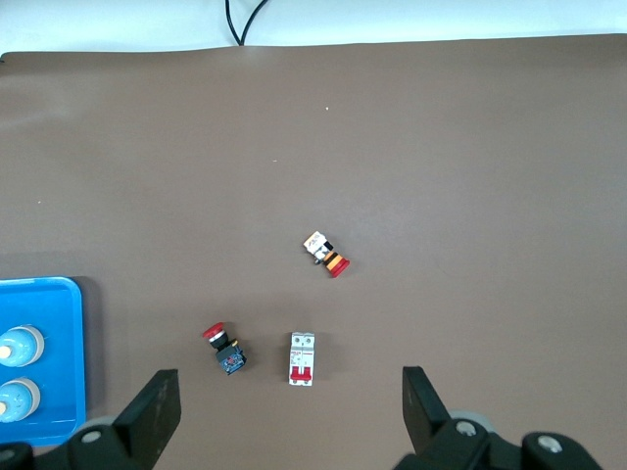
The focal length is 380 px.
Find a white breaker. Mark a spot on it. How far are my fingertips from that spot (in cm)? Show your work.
Where the fingertips would meet: at (290, 374), depth ≈ 16.4 cm
White breaker: at (301, 352), depth ≈ 57.0 cm
Ahead = object depth - fingertip depth = 57.0 - 16.4 = 40.6 cm
Right of the fingertips ≈ -1.1 cm
Down from the fingertips ≈ 11.5 cm
Distance = sqrt(ahead^2 + right^2 + down^2) = sqrt(40.6^2 + (-1.1)^2 + 11.5^2) = 42.2 cm
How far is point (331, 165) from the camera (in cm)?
64.6
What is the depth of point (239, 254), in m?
0.64
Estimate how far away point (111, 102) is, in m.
0.65
